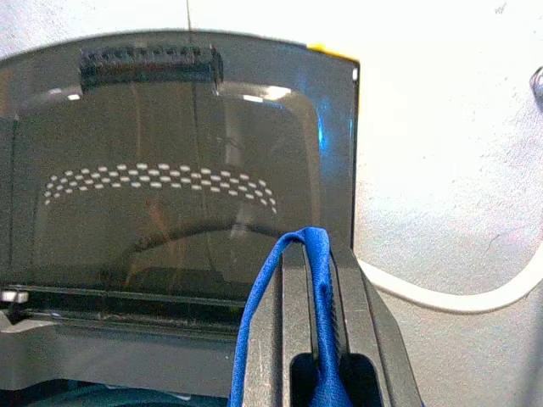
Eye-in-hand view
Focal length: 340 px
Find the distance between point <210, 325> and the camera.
Around 35.2cm

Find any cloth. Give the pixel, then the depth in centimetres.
<319, 261>, 8.8cm

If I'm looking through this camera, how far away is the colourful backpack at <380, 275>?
I can't see the colourful backpack here.

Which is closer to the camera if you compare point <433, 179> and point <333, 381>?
Point <333, 381>

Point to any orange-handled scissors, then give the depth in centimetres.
I'd need a view that shows the orange-handled scissors, and this one doesn't.

